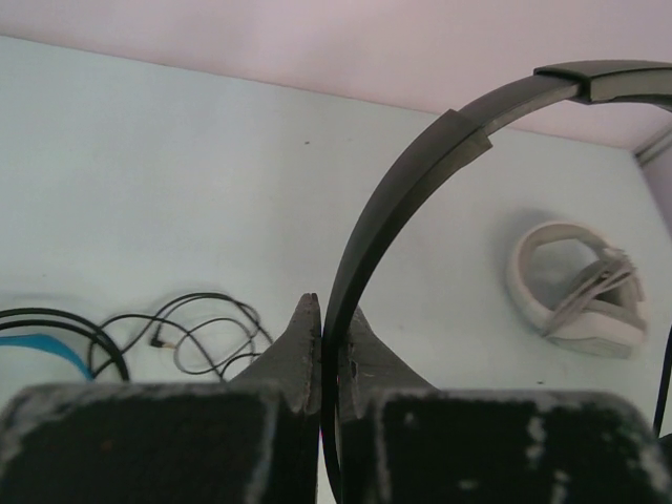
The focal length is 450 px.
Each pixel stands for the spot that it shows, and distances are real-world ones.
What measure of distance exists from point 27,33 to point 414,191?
2.368 ft

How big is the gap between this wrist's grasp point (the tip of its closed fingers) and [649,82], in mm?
102

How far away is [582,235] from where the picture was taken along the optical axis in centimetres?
64.9

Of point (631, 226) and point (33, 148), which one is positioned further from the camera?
point (631, 226)

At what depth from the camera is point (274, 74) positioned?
2.245 ft

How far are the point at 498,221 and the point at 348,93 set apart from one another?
31.3cm

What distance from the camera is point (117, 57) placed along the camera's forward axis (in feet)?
2.08

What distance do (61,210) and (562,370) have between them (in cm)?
66.0

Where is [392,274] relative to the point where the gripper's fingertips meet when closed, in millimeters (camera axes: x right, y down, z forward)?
(76, 12, 449)

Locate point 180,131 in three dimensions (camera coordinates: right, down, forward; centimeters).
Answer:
(-20.9, -16.1, 60.6)

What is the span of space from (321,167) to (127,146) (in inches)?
10.09

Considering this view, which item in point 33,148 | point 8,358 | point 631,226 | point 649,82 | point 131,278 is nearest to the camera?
point 649,82

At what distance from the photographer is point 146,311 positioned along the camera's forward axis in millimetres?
486

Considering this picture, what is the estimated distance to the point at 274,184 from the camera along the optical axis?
611 mm

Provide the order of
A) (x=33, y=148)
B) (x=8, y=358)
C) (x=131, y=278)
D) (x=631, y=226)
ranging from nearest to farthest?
(x=8, y=358)
(x=131, y=278)
(x=33, y=148)
(x=631, y=226)

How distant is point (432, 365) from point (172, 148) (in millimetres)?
433

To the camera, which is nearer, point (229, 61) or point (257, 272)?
point (257, 272)

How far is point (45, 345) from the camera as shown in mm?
407

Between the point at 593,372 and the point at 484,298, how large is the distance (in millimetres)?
183

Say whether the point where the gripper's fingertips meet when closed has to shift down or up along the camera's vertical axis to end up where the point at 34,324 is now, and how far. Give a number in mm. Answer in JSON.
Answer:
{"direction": "down", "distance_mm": 53}

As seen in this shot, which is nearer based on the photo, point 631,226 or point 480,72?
point 480,72

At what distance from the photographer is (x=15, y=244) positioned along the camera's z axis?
1.574 feet

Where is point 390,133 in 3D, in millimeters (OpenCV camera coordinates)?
(86, -188, 719)

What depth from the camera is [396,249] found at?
61.9 cm

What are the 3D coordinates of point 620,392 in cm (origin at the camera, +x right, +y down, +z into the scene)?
(39.3, 19.4, 61.5)

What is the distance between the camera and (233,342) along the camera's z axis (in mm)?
499

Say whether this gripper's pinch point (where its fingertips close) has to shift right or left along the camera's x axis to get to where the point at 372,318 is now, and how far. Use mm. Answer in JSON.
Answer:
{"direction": "right", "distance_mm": 46}
